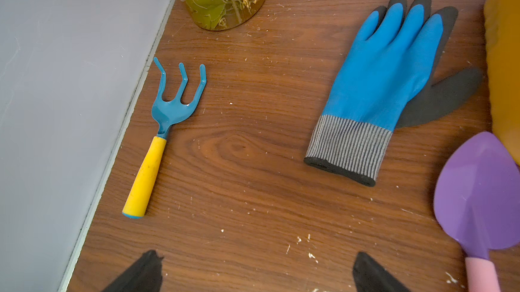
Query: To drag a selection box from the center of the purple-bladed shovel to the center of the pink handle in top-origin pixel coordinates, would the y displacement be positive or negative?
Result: positive
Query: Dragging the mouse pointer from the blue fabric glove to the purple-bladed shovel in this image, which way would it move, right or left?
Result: right
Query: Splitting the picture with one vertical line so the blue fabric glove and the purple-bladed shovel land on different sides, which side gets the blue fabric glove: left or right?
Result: left
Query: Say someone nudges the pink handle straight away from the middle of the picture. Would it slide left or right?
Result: right
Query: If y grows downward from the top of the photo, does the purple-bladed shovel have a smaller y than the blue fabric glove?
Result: no
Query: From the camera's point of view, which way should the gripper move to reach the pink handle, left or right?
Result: right
